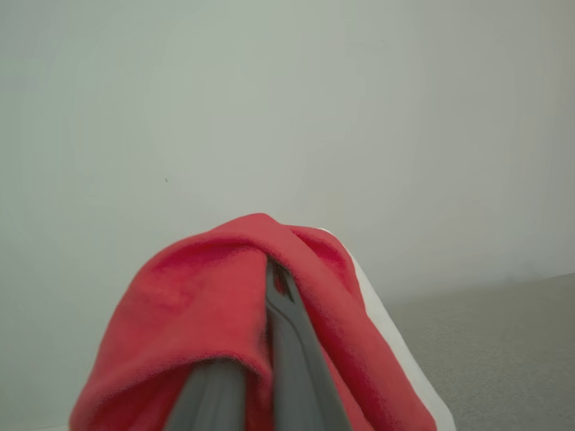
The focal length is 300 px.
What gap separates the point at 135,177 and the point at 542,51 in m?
0.909

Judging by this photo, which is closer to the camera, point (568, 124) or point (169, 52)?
point (169, 52)

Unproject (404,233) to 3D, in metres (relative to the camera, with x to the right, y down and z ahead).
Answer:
(0.266, 0.042, 0.688)

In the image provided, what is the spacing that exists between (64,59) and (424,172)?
0.708 m

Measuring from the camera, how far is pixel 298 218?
24.08 inches

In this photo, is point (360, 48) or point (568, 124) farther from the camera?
point (568, 124)

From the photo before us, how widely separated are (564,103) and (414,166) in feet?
1.430

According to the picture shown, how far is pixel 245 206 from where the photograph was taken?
576 mm

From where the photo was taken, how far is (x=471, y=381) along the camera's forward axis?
0.371m

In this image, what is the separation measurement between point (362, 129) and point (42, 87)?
0.569 meters

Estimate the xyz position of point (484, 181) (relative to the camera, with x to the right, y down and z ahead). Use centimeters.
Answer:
(45.9, -8.0, 71.5)

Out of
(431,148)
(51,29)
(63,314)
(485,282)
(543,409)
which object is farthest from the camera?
(485,282)

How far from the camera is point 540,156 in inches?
29.43

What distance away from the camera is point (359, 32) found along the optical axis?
1.875 ft

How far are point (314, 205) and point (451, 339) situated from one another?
0.338 metres

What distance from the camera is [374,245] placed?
67.3 cm

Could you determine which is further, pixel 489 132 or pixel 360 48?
pixel 489 132

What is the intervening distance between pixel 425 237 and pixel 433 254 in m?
0.052

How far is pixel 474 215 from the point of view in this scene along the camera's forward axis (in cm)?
73.0

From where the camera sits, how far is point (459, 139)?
2.216 feet

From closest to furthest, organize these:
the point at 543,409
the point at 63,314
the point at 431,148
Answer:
the point at 543,409
the point at 63,314
the point at 431,148

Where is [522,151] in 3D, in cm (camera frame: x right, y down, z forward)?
(55.7, -15.1, 72.7)

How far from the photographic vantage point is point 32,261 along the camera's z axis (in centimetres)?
48.0
